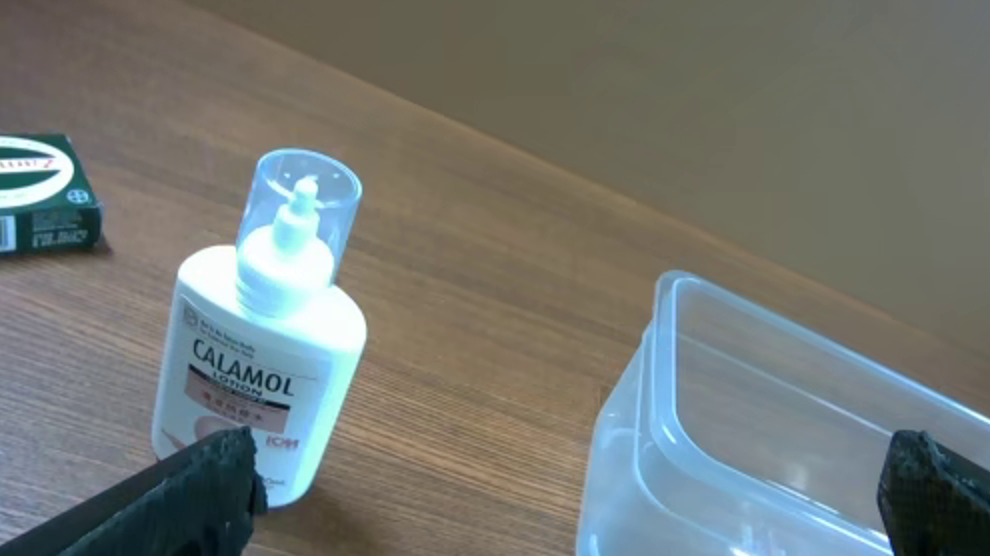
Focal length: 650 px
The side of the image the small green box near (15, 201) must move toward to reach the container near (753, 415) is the right.
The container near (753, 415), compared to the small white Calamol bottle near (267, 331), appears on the right side in the image.
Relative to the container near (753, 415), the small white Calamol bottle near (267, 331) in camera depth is closer.
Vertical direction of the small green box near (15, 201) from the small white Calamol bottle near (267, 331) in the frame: up
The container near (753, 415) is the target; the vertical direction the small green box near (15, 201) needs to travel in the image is down.
